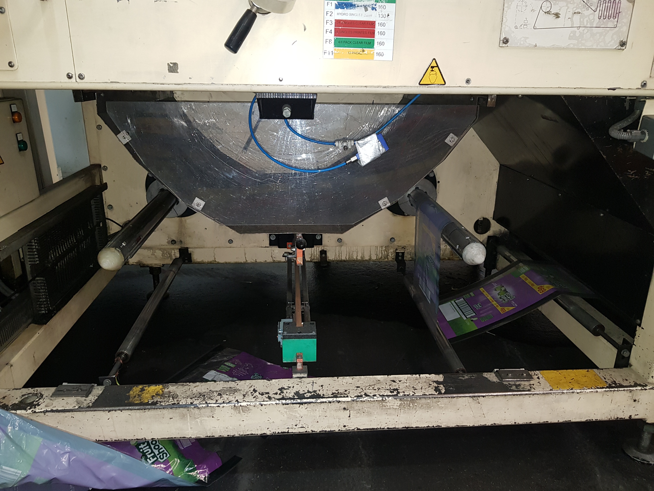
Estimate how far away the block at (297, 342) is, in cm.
133.7
